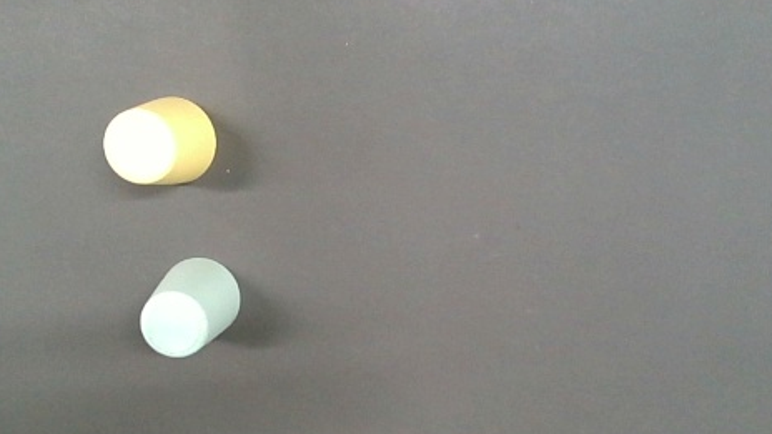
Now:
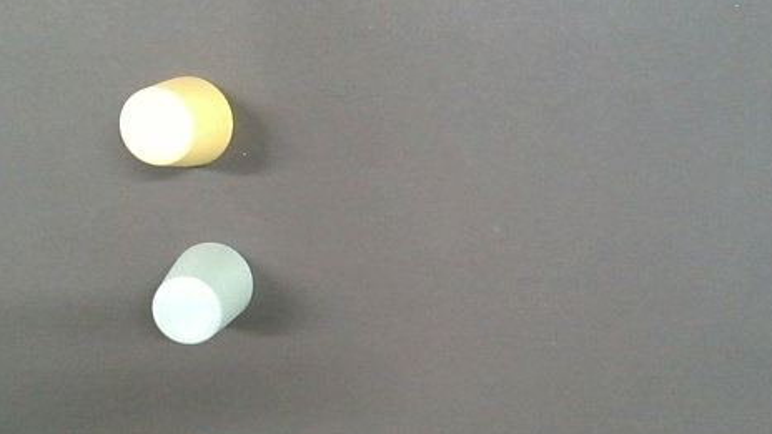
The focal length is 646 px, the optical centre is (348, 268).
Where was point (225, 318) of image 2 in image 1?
[213, 331]
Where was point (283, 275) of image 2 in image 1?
[270, 287]
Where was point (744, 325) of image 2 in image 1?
[725, 324]
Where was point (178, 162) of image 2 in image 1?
[162, 180]
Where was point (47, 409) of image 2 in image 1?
[42, 425]
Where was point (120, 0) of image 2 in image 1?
[103, 25]
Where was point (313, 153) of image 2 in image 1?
[295, 168]
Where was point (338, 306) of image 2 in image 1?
[324, 317]
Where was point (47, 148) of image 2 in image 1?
[36, 170]
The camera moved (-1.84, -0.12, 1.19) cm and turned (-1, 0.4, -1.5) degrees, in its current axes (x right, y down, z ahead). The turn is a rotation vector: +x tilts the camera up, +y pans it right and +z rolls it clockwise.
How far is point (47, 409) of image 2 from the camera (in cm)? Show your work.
Match in image 1: (42, 425)
Lens distortion: small
With the camera's turn undone = (42, 425) rotated by (1, -0.4, 1.5) degrees = (34, 406)
Shift in x = 34 - 47 = -13 px
Pixels from centre = 34 - 348 = -314 px
Depth = (focal length × move right - pixels from centre × move ahead) / shift = (646 × (-1.84) - (-314) × 1.19) / (-13) = (-1188.64 - (-373.66)) / (-13) = -814.98 / (-13) = 62.7 cm
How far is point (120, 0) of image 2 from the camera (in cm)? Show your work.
Match in image 1: (103, 25)
Lens distortion: small
With the camera's turn undone = (103, 25) rotated by (1, -0.4, 1.5) degrees = (103, 5)
Shift in x = 103 - 120 = -17 px
Pixels from centre = 103 - 348 = -245 px
Depth = (focal length × move right - pixels from centre × move ahead) / shift = (646 × (-1.84) - (-245) × 1.19) / (-17) = (-1188.64 - (-291.55)) / (-17) = -897.09 / (-17) = 52.8 cm
